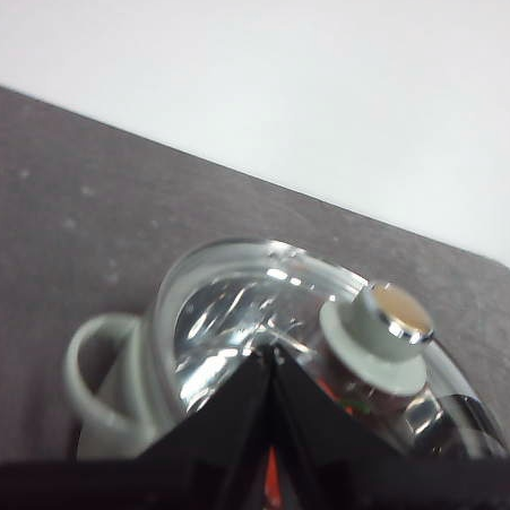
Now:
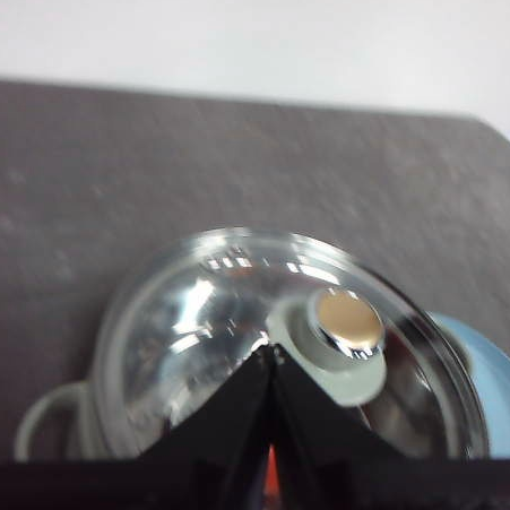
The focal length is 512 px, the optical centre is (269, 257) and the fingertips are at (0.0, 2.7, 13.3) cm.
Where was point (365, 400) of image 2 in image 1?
[403, 393]
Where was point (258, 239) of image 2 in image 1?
[309, 263]
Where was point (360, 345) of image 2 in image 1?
[411, 329]
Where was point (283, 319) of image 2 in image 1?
[336, 310]
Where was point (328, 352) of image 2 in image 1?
[380, 329]
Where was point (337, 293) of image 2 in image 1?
[392, 288]
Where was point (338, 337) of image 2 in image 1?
[392, 317]
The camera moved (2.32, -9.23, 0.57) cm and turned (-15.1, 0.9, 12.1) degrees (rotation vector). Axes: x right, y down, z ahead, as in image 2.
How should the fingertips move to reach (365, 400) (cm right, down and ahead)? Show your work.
Same point in image 1: (403, 393)
Lens distortion: small
Corrected for the turn = (403, 393) rotated by (15.1, -0.9, -12.1) degrees = (402, 227)
Shift in y = 227 - 400 = -173 px
Pixels from centre = 227 - 257 = -30 px
Depth = (focal length · move down - pixels from centre · move ahead) / shift = (512 · (-9.23) - (-30) · 0.57) / (-173) = (-4725.76 - (-17.1)) / (-173) = -4708.66 / (-173) = 27.2 cm
Right of the camera = (x - centre x) · depth / focal length = (365 - 269) · 27.2 / 512 = 5.1 cm
Down from the camera = (y - centre y) · depth / focal length = (400 - 257) · 27.2 / 512 = 7.6 cm
From the fingertips = (right, down, depth) - fingertips = (5.1, 7.6, 27.2) - (0.0, 2.7, 13.3) = (5.1, 4.9, 13.9) cm
Between the fingers? no
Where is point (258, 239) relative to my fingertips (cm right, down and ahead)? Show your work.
Same point in image 1: (309, 263)
Lens distortion: small
Corrected for the turn = (309, 263) rotated by (15.1, -0.9, -12.1) degrees = (288, 118)
Shift in y = 118 - 239 = -121 px
Pixels from centre = 118 - 257 = -139 px
Depth = (focal length · move down - pixels from centre · move ahead) / shift = (512 · (-9.23) - (-139) · 0.57) / (-121) = (-4725.76 - (-79.23)) / (-121) = -4646.53 / (-121) = 38.4 cm
Right of the camera = (x - centre x) · depth / focal length = (258 - 269) · 38.4 / 512 = -0.8 cm
Down from the camera = (y - centre y) · depth / focal length = (239 - 257) · 38.4 / 512 = -1.3 cm
From the fingertips = (right, down, depth) - fingertips = (-0.8, -1.3, 38.4) - (0.0, 2.7, 13.3) = (-0.8, -4.0, 25.1) cm
Between the fingers? no
